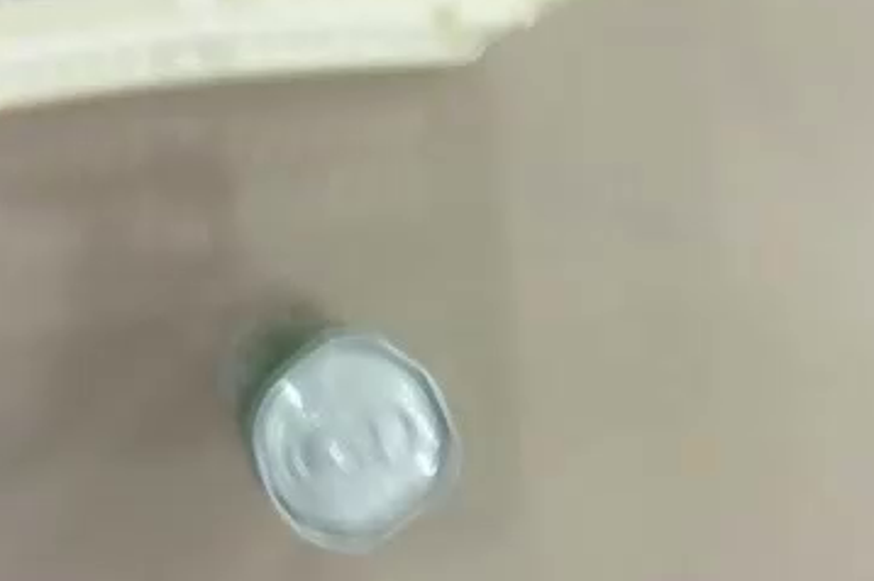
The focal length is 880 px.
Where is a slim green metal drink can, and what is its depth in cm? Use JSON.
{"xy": [352, 438], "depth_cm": 21.6}
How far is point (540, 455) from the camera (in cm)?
37.9
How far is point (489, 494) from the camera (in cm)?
37.7
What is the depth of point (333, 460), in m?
0.216
